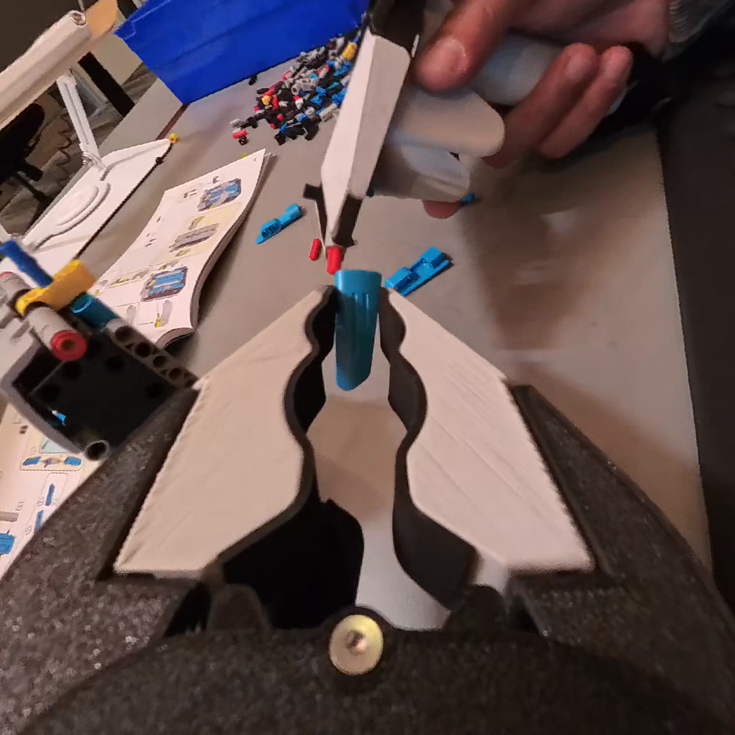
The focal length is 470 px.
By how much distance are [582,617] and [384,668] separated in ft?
0.084

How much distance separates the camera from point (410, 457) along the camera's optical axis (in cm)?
8.0

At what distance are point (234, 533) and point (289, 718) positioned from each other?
0.026m

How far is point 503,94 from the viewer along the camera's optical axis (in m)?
0.194

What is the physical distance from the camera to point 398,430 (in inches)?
7.82

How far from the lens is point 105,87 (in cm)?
212.9

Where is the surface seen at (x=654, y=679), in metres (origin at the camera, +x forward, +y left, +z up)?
(0.055, -0.032, -0.034)

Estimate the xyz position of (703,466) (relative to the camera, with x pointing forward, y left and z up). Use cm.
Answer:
(14.2, -9.8, -2.8)

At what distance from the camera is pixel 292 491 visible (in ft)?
0.245

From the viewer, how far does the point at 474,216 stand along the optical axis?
0.247 meters

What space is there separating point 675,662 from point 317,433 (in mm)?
170

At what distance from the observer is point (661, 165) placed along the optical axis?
20.8cm

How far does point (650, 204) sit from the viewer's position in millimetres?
203

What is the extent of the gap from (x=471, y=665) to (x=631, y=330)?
15.9 centimetres

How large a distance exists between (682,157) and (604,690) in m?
0.215

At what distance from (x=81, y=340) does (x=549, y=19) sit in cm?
20.2

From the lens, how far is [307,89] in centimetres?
43.4

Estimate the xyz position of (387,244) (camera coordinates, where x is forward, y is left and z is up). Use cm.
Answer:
(26.6, -1.2, 7.1)
